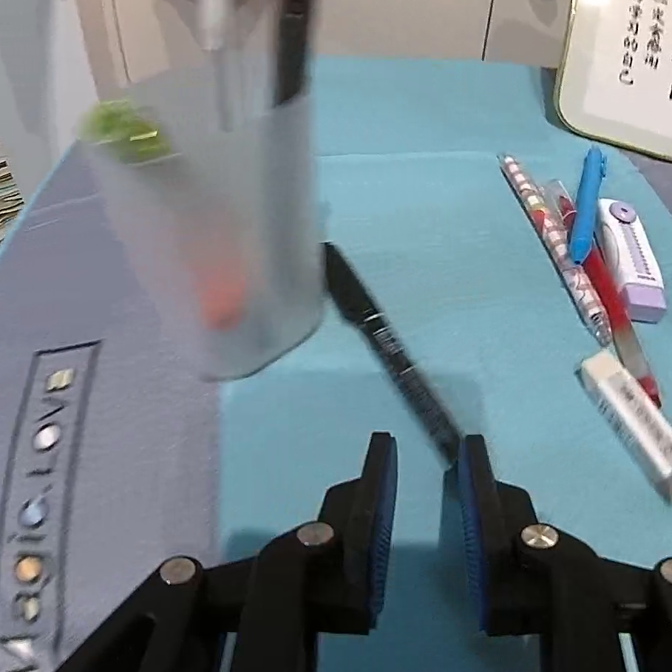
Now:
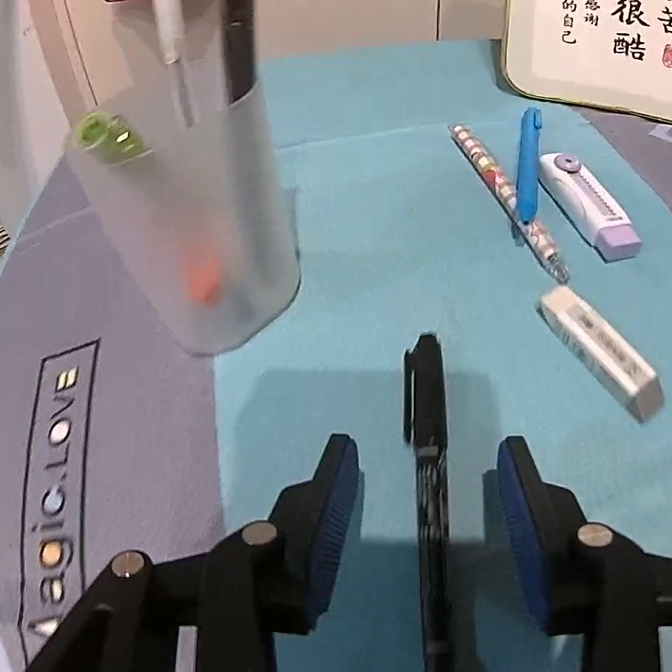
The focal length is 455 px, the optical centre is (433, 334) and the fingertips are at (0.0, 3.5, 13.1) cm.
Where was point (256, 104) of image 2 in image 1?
[307, 109]
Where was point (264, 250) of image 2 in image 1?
[291, 277]
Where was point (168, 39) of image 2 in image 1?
[210, 24]
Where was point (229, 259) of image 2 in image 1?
[251, 282]
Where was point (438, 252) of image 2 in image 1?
[475, 295]
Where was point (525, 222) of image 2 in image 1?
[572, 274]
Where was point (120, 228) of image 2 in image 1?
[134, 233]
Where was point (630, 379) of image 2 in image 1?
[665, 459]
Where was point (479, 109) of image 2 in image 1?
[525, 140]
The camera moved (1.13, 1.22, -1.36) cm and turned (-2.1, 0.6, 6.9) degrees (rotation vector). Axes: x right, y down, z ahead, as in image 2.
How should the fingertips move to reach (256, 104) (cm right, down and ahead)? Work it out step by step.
Same point in image 1: (307, 109)
Lens distortion: too large to triangulate
Estimated depth ≈ 12.2 cm
Right of the camera ≈ -5.6 cm
Down from the camera ≈ -7.2 cm
From the fingertips = (right, down, depth) - fingertips = (-5.6, -7.2, 12.2) - (0.0, 3.5, 13.1) = (-5.6, -10.7, -0.9) cm
Is that point where the fingertips would close? no
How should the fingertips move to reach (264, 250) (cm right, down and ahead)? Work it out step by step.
Same point in image 1: (291, 277)
Lens distortion: too large to triangulate
Estimated depth ≈ 15.6 cm
Right of the camera ≈ -6.2 cm
Down from the camera ≈ -3.0 cm
From the fingertips = (right, down, depth) - fingertips = (-6.2, -3.0, 15.6) - (0.0, 3.5, 13.1) = (-6.2, -6.5, 2.5) cm
Is that point where the fingertips would close? no
